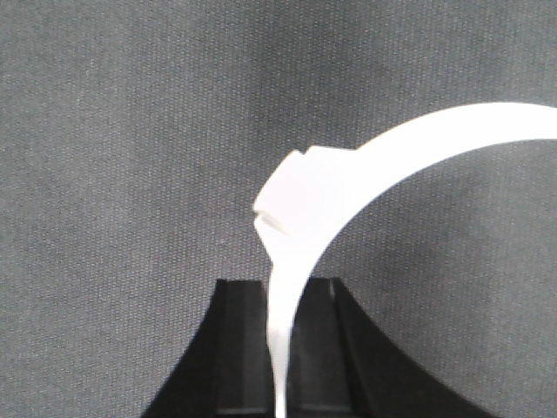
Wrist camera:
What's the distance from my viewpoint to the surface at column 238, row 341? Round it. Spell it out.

nine centimetres

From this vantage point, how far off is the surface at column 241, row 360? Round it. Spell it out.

nine centimetres

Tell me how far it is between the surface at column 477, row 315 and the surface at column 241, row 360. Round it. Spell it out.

seventeen centimetres

